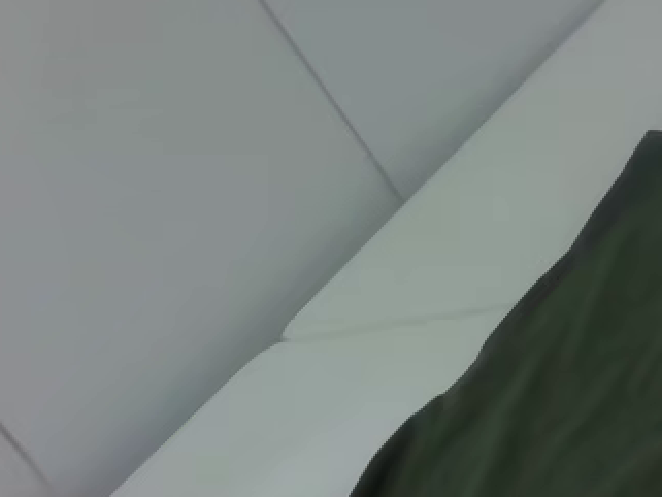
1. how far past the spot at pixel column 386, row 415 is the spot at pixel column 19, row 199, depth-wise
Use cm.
That's about 22.8 cm.
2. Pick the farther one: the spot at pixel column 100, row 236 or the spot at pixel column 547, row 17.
I'd go with the spot at pixel column 547, row 17.
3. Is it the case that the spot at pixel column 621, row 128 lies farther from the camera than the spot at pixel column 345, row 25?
Nope
